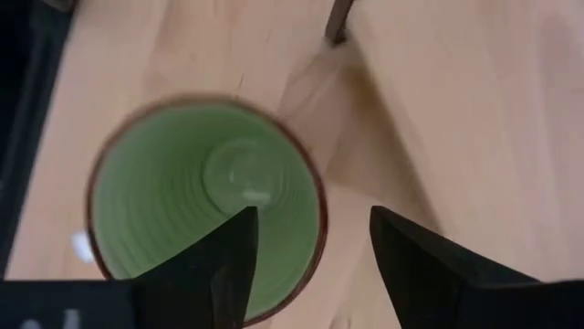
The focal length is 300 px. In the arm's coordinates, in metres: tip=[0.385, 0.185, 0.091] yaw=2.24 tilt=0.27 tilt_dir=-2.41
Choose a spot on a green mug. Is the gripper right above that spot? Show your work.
Green mug: at (171, 201)
Where the gripper would land: (318, 216)
Offset right in the image ≈ -0.065 m
Offset up in the image ≈ -0.001 m
Image right, in the arm's axes = (cos(yaw), sin(yaw)) = (cos(2.24), sin(2.24)) = (-0.620, 0.784)
Image up, in the arm's axes = (-sin(yaw), cos(yaw)) = (-0.784, -0.620)
Move = offset right * image right + offset up * image up = -0.065 * (-0.620, 0.784) + (-0.001) * (-0.784, -0.620) = (0.041, -0.050) m
Goal = tip + move = (0.385, 0.185) + (0.041, -0.050) = (0.426, 0.135) m
Length of the move = sqrt(0.041^2 + (-0.050)^2) = 0.065 m
Lined up (within 0.02 m)? 0.065 >= 0.02, so no
